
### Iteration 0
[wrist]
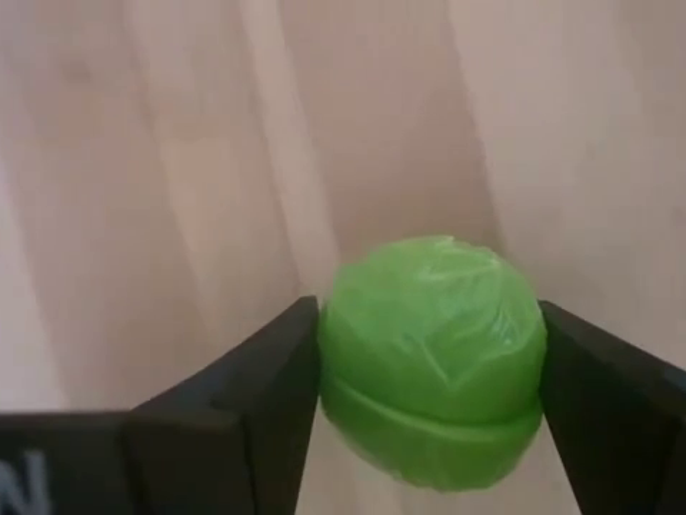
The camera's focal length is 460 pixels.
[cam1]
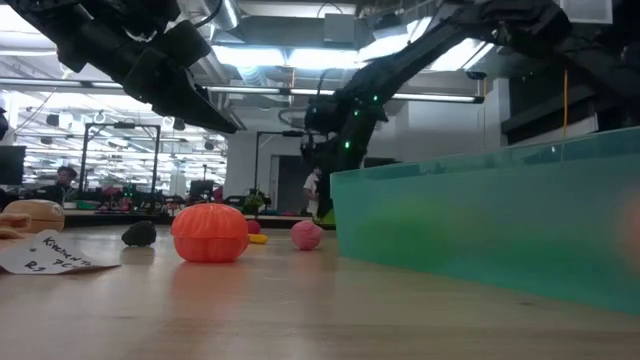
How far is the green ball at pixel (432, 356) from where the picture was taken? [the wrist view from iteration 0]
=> Estimated at 8.2 centimetres.

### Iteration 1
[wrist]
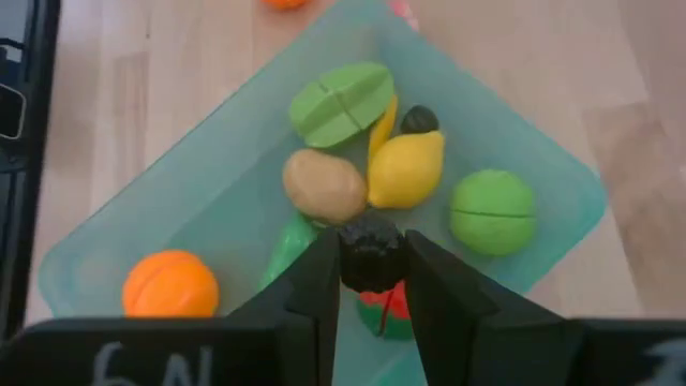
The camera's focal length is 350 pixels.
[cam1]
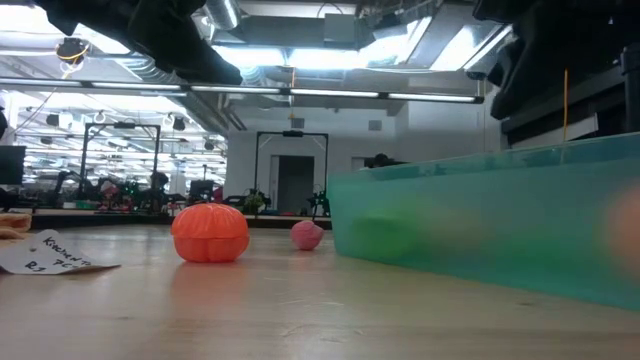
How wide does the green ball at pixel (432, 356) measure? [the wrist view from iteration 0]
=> I'd say 4.4 centimetres.
